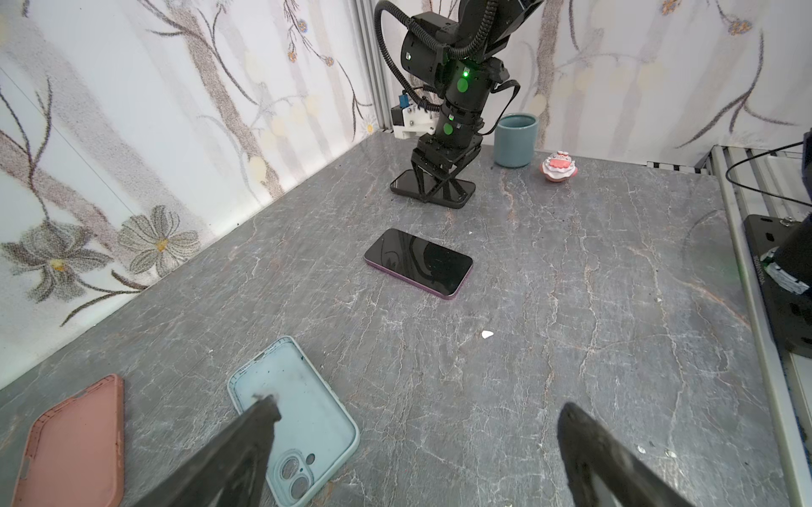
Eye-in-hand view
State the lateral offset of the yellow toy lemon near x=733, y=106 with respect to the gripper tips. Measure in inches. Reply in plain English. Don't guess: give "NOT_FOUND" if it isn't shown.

NOT_FOUND

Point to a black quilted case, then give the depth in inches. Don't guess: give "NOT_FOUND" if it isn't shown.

NOT_FOUND

